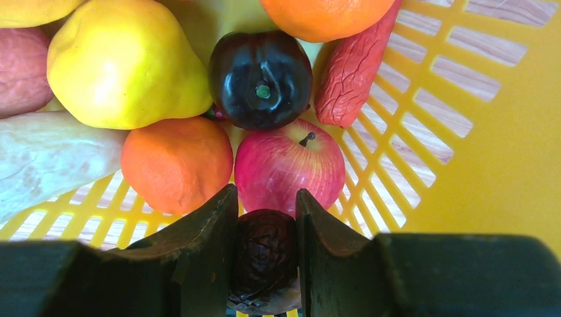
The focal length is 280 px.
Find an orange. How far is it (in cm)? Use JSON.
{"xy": [176, 155], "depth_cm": 16.4}
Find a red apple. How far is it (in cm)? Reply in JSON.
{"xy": [289, 158], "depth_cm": 17.2}
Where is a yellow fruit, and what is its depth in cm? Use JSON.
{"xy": [127, 72], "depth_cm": 13.3}
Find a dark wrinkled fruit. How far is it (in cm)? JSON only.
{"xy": [263, 294], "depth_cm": 12.1}
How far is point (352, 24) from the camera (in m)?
0.137
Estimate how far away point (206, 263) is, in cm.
8.7
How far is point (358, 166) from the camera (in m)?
0.199
